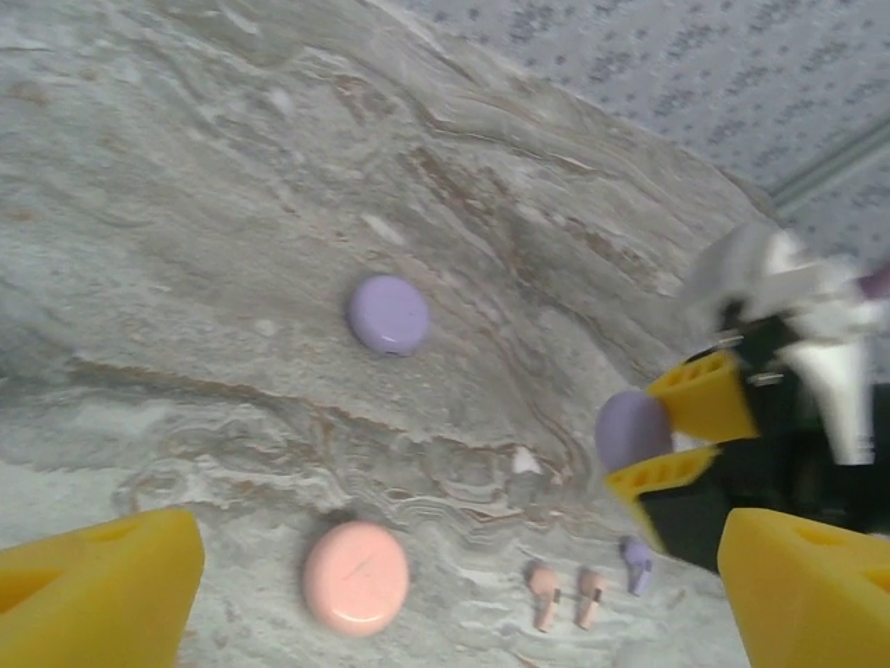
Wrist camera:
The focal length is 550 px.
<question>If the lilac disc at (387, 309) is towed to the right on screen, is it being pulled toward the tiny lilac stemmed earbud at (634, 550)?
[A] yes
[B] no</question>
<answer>A</answer>
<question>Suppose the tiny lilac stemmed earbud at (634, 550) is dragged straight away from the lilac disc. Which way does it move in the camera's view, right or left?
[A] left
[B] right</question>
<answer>B</answer>
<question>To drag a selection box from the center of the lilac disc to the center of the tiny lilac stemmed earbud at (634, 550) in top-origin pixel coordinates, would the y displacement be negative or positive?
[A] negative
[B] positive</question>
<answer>B</answer>
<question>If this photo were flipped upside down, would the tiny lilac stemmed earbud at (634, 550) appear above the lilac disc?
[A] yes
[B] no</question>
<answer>A</answer>
